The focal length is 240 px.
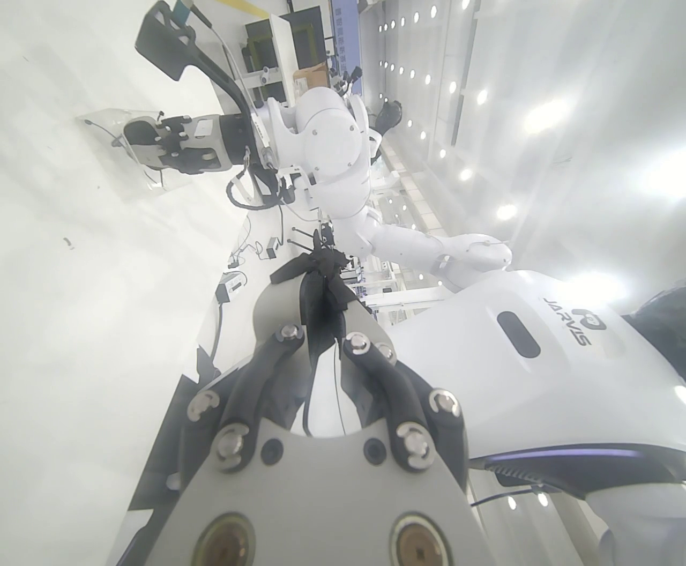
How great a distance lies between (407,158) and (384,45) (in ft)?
8.263

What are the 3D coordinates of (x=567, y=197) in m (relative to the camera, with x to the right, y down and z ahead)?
(3.335, -1.171, 3.352)

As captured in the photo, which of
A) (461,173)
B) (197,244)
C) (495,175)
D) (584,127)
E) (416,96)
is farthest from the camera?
(416,96)

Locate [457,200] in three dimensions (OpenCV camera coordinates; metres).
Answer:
(2.751, -1.732, 5.155)

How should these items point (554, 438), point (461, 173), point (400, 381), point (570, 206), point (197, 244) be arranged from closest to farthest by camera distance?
1. point (400, 381)
2. point (554, 438)
3. point (197, 244)
4. point (570, 206)
5. point (461, 173)

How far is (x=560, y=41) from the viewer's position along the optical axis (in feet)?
9.964

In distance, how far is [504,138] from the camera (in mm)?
3987

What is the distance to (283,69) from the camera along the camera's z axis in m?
1.600

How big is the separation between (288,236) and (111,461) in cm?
332.3

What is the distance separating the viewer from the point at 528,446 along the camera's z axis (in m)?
0.280

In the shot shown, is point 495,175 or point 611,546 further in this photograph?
point 495,175

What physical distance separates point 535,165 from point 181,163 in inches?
195.80

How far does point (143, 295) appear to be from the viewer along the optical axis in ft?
1.032

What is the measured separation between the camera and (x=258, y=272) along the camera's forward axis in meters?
2.313

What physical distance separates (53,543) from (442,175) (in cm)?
643.1

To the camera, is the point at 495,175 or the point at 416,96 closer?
the point at 495,175

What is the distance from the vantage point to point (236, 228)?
1.917 feet

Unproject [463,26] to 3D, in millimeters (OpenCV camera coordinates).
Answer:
(2335, -4451, 4184)

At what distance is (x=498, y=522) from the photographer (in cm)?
280.3

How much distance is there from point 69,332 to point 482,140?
5741 millimetres

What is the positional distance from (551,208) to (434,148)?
2.789 meters

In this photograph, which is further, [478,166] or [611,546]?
[478,166]

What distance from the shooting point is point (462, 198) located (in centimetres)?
506.5
